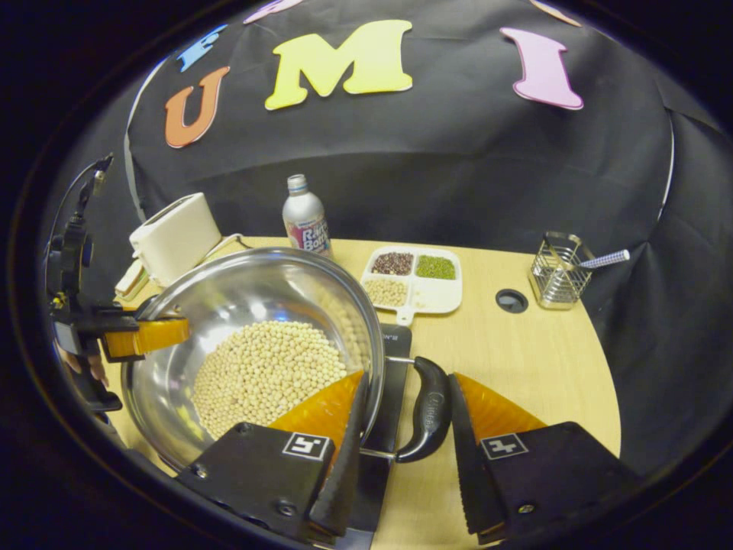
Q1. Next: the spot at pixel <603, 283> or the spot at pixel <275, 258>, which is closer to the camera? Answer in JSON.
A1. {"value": "spot at pixel <275, 258>"}

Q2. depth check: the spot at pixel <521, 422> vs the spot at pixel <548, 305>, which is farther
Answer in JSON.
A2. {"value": "spot at pixel <548, 305>"}

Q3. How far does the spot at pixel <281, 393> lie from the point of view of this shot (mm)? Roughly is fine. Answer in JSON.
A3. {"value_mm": 181}

